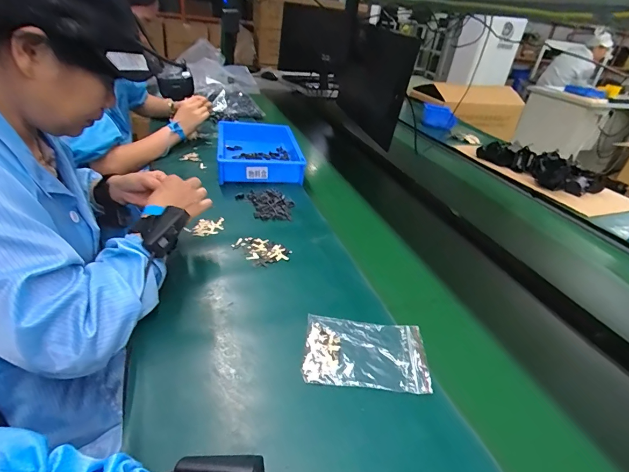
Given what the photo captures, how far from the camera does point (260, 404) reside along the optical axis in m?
0.40

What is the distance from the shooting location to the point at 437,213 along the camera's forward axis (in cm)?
102.9

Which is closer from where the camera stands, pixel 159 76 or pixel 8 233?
pixel 8 233

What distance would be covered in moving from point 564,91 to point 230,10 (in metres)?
2.14

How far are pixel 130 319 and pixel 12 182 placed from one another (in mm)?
180

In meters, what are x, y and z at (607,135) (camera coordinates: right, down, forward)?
(1.817, -0.621, 2.247)

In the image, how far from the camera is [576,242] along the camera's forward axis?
841 mm

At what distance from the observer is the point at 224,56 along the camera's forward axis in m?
1.02

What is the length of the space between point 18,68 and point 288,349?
1.340 ft

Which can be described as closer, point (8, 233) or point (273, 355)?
point (8, 233)

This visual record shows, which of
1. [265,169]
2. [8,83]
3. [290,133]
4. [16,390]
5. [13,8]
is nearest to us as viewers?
[13,8]

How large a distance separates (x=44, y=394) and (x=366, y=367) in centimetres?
40.3

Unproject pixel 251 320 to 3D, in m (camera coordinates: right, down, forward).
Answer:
(-0.086, 0.115, 0.493)

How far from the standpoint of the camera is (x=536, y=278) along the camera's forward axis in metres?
0.76

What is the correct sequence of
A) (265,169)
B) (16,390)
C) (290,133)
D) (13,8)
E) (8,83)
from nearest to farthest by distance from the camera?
(13,8) → (8,83) → (16,390) → (265,169) → (290,133)

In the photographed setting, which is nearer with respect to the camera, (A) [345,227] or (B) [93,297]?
(B) [93,297]

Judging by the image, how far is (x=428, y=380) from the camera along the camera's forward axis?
0.43 metres

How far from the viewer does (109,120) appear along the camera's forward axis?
690mm

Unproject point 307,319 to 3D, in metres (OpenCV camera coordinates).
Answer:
(-0.009, 0.116, 0.507)

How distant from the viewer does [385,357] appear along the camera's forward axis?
46.3 centimetres

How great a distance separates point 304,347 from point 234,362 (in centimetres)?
8.8

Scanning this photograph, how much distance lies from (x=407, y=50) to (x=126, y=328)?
789 millimetres

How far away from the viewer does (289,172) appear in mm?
803
